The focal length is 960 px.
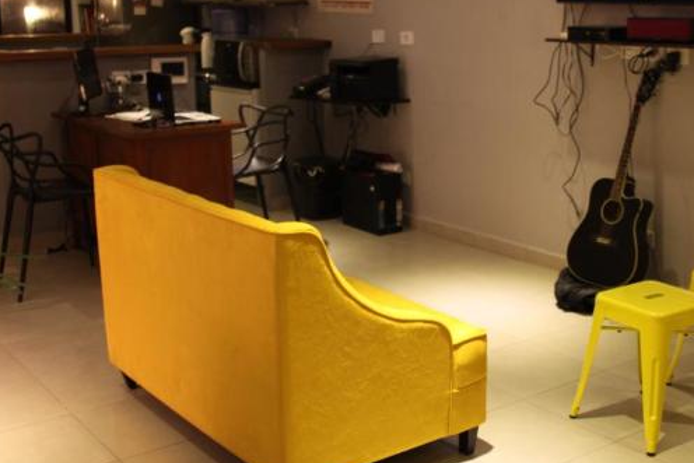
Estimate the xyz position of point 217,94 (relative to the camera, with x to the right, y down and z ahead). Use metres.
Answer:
(-1.03, -1.10, 7.82)

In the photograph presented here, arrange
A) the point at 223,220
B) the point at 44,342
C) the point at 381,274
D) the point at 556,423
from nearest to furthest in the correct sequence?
the point at 223,220, the point at 556,423, the point at 44,342, the point at 381,274

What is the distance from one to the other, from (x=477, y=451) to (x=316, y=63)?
14.6 ft

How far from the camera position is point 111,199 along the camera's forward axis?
3.71 metres

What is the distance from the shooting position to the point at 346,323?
9.46 ft

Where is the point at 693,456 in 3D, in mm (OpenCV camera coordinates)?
(1204, 784, 3288)

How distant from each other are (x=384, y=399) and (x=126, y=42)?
6834mm

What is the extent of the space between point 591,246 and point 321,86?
108 inches

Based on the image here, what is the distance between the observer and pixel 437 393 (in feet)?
10.4

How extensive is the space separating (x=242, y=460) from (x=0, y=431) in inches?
39.9

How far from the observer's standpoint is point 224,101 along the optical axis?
305 inches

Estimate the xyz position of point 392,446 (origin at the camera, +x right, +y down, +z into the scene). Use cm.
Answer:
(15, 69, 312)

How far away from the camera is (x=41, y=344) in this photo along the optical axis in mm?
4619

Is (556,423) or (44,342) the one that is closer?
(556,423)

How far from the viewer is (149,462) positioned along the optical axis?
135 inches

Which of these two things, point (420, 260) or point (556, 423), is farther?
point (420, 260)

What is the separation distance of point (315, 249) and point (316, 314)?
0.20 metres

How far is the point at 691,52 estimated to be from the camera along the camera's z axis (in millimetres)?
4597

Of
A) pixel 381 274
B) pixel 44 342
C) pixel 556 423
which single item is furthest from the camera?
pixel 381 274

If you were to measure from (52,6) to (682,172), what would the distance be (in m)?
8.28

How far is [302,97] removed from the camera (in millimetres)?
6961

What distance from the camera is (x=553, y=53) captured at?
17.5ft

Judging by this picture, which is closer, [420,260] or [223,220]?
[223,220]
